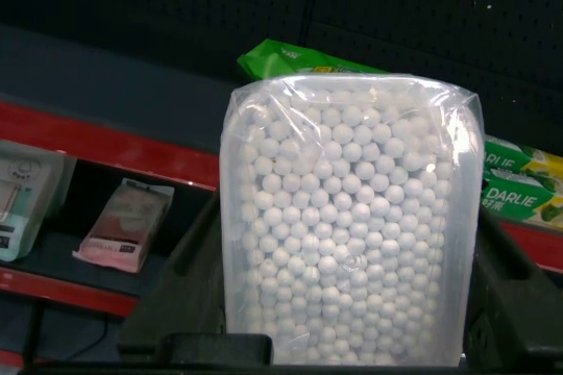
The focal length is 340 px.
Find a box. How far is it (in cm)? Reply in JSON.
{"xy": [533, 198], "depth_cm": 37.2}
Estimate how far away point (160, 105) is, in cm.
38.1
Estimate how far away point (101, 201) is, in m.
0.77
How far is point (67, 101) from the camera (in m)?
0.35
